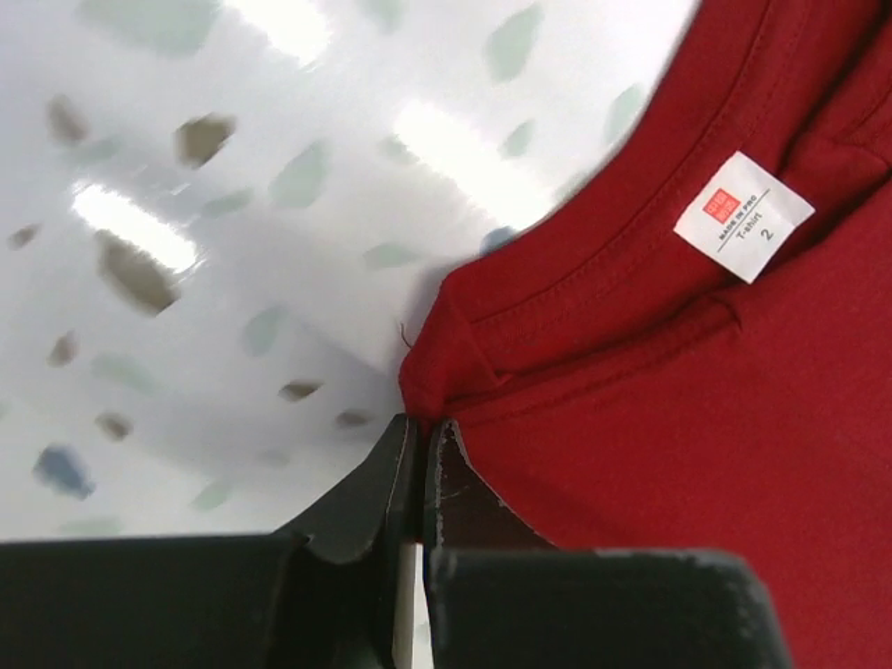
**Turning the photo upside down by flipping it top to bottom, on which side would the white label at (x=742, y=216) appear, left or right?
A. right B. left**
A. right

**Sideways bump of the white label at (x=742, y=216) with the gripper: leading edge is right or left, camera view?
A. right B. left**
A. right

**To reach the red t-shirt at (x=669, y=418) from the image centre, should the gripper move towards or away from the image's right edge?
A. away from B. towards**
B. towards

